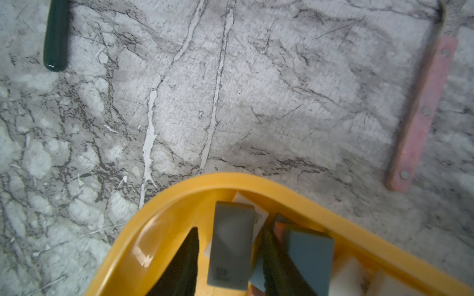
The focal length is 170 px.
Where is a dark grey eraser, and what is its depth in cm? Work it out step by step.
Pixel: (234, 216)
Endpoints: (211, 243), (251, 247)
Size in the image = √((251 − 211)² + (247 − 243)²) = 40 px
Physical size ≈ 2.4 cm
Distance = focal length × physical size / size in the image = 170 × 2.4 / 40 = 10.2 cm
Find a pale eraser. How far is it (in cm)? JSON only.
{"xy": [262, 218], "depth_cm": 11.1}
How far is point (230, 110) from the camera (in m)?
0.139
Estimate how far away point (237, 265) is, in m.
0.098
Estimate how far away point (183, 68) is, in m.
0.148
